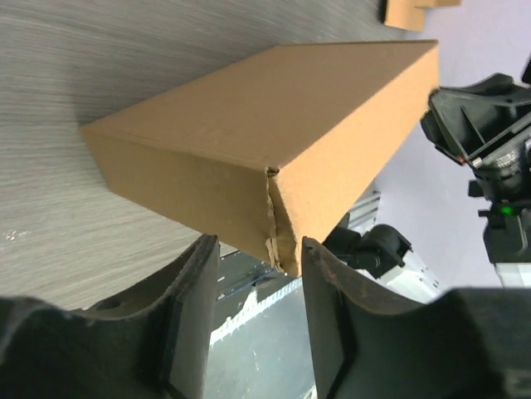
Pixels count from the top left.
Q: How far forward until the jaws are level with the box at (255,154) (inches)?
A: 1.4 inches
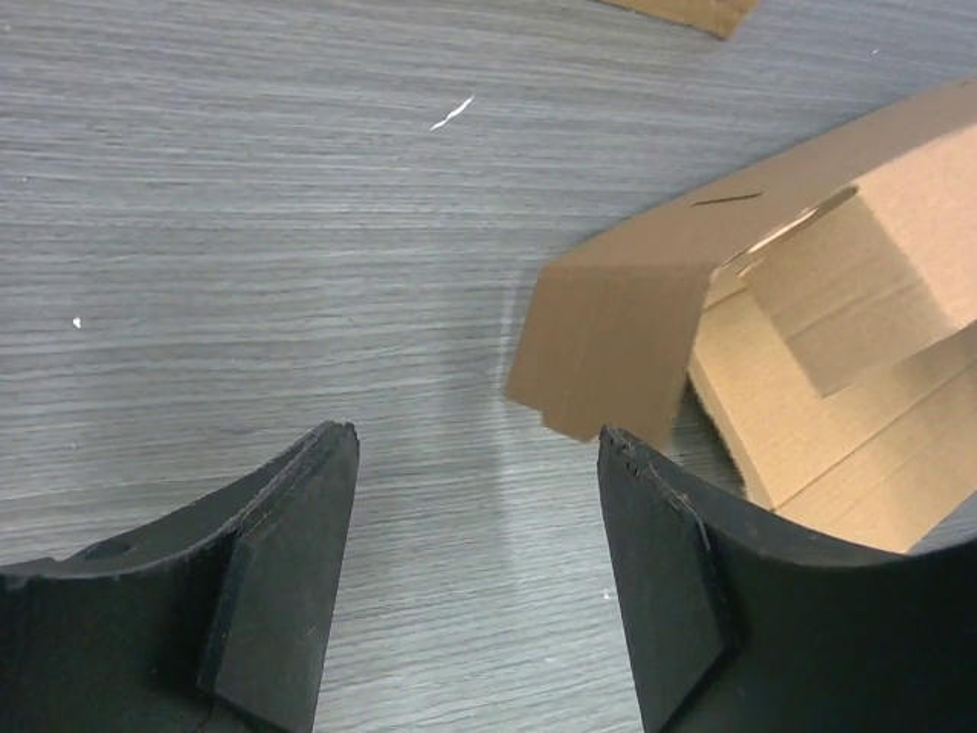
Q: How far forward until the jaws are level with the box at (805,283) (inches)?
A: 2.2 inches
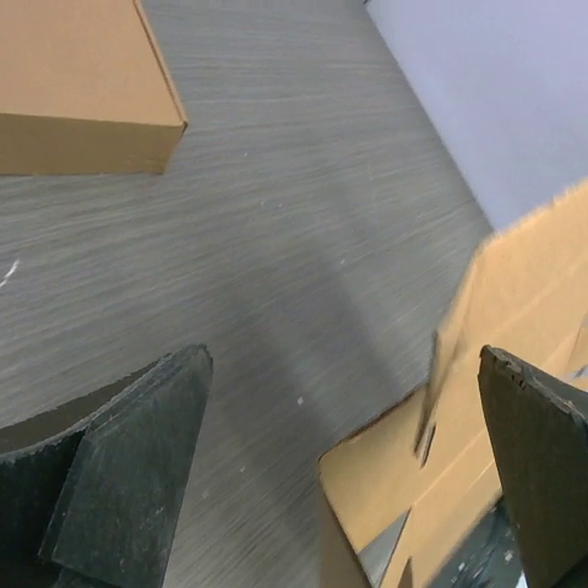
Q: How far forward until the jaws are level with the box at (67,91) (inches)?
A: 9.4 inches
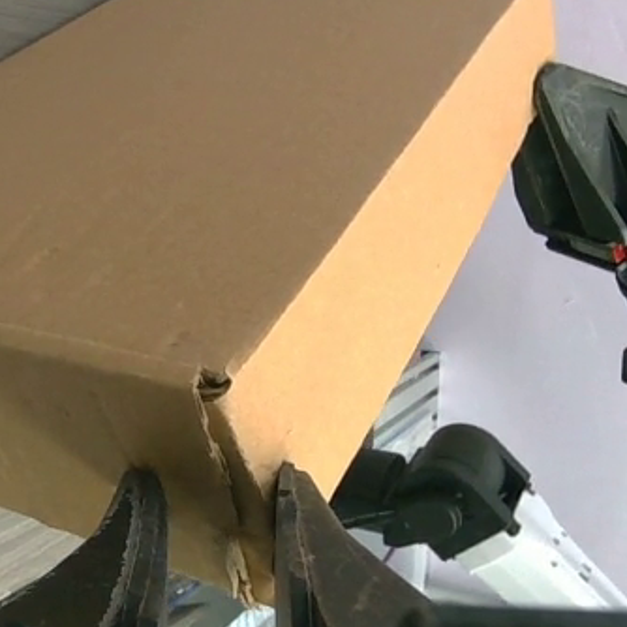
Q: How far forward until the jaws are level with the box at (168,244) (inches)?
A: 1.2 inches
